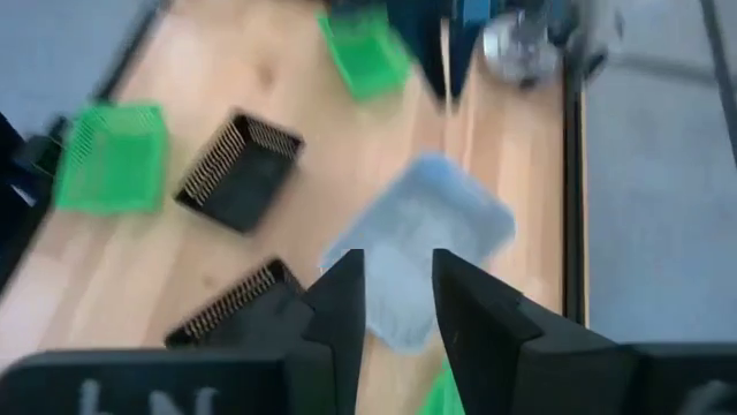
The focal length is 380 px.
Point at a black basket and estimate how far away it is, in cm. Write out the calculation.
Position in the image: (234, 180)
Edge pixels: (213, 219), (265, 122)
Apparent span = sqrt((265 - 213)**2 + (219 - 122)**2) = 110 px
Actual span ~ 15.3 cm
Depth = focal length * actual span / apparent span = 380 * 15.3 / 110 = 52.9 cm
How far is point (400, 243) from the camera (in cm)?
49.6
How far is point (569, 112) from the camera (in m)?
0.605
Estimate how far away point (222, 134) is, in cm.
51.2
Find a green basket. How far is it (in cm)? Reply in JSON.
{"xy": [113, 159], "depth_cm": 54.2}
